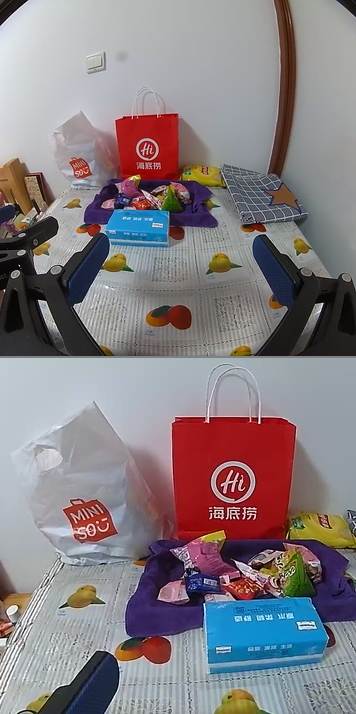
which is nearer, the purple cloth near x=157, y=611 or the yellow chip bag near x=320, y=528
The purple cloth

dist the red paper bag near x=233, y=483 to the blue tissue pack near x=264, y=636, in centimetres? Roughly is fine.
Around 32 cm

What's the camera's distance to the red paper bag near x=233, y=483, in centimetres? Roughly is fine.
Around 57 cm

